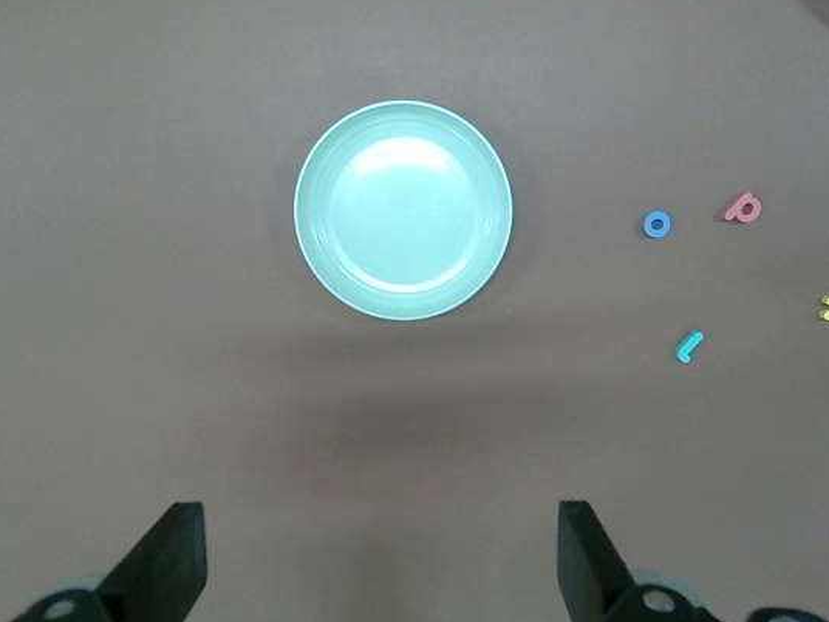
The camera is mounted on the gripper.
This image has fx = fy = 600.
Prompt: Could a parallel gripper set to 10 inches close around the green plate? True or false?
Response: True.

Prompt: Camera distance of the green plate (inches)?
Response: 22.0

